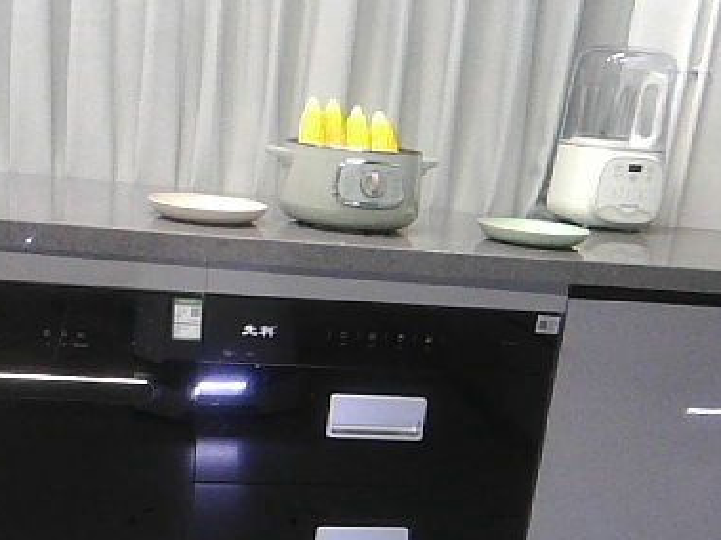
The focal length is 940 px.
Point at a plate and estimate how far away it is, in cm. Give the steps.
Position in the image: (206, 207)
Opposite edges: (149, 203), (264, 215)
Span in pixels = √((264 - 149)² + (215 - 203)²) = 116 px
True span ≈ 18.3 cm
Distance from the camera = focal length · true span / span in pixels = 940 · 18.3 / 116 = 148.3 cm
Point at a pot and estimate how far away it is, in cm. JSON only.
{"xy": [351, 187], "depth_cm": 150.9}
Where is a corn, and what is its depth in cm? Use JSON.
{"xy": [346, 124], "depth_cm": 169.6}
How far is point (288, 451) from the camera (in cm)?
153.4
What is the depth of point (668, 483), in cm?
167.2
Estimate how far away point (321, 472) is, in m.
1.558
